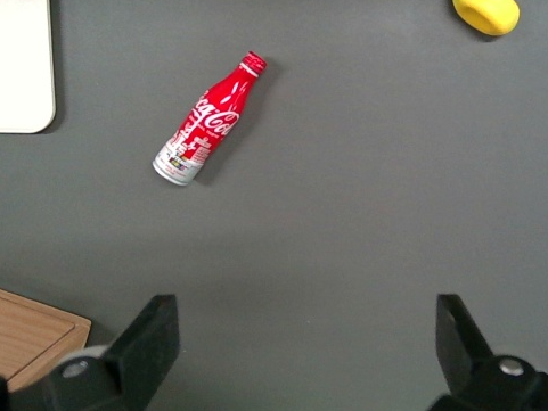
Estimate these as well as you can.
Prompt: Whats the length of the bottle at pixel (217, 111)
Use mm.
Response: 202 millimeters.

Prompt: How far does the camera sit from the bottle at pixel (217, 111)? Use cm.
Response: 54.8 centimeters.

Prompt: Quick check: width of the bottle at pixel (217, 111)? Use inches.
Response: 2.1 inches.

